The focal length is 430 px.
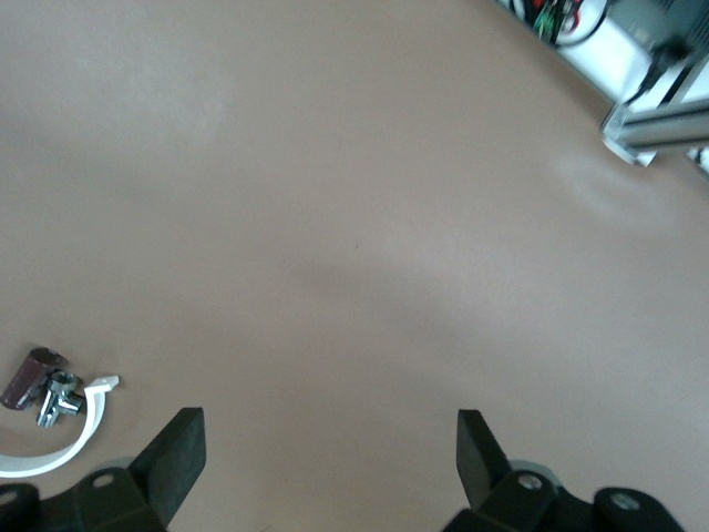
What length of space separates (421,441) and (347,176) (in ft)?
1.15

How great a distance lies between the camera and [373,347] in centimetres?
52.2

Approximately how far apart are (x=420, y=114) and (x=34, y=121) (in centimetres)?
39.3

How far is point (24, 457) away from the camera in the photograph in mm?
477

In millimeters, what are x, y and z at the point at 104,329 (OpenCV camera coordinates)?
(-277, 64, 466)

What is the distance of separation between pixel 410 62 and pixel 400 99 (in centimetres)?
4.0

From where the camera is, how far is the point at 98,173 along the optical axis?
0.44 metres

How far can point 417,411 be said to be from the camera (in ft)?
1.80

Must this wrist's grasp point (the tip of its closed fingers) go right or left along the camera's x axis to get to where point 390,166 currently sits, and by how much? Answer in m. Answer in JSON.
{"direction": "right", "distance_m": 0.047}

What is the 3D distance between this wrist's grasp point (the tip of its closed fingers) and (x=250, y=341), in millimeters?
351

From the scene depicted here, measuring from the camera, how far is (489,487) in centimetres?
11.6

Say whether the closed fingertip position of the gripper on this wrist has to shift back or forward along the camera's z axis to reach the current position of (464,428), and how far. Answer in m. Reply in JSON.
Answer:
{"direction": "back", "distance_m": 0.024}

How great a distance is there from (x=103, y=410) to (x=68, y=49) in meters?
0.38

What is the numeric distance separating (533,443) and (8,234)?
67.6 cm

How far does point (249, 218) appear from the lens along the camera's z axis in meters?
0.47

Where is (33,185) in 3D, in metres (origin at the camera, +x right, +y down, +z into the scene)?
(-0.327, -0.086, 0.429)

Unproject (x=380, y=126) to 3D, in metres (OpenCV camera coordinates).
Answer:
(0.025, -0.159, 0.474)

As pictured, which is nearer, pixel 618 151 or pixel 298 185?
pixel 298 185

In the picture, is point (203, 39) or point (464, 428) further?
point (203, 39)

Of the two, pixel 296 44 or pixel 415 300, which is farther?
pixel 415 300

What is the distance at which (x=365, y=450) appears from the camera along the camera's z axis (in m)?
0.55

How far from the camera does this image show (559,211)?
0.53 m

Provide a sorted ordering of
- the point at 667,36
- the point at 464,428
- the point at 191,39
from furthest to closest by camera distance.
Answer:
the point at 667,36 > the point at 191,39 > the point at 464,428

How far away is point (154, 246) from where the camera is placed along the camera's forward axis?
1.506ft

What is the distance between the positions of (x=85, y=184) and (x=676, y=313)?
29.41 inches

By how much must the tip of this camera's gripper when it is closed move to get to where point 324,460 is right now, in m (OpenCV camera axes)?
(-0.032, 0.177, 0.375)

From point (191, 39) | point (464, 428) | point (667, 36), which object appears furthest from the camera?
point (667, 36)
